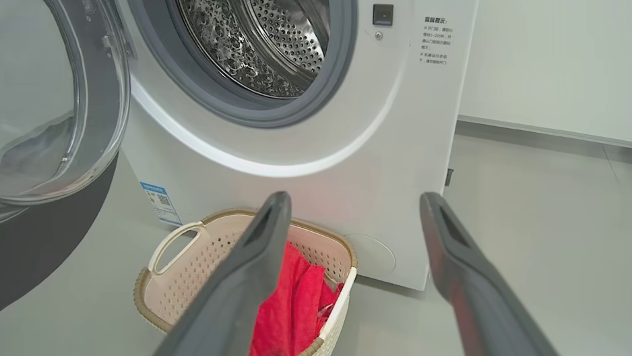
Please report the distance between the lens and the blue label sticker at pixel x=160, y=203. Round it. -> 73 centimeters
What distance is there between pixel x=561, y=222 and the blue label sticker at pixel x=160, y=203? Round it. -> 92 centimeters
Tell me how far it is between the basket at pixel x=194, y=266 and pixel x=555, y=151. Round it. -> 106 centimeters
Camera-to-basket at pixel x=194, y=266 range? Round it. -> 58 centimeters
